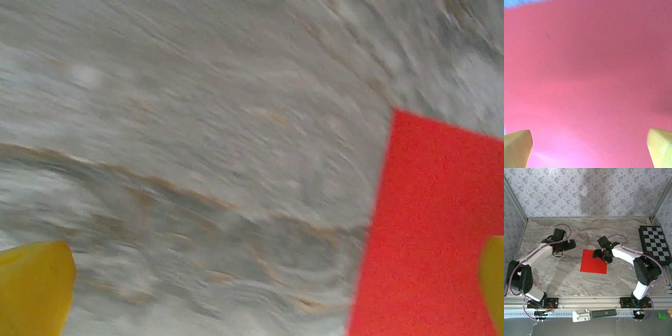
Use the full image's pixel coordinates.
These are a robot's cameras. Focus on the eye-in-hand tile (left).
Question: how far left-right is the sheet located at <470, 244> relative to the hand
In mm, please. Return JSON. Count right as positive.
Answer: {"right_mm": 123}

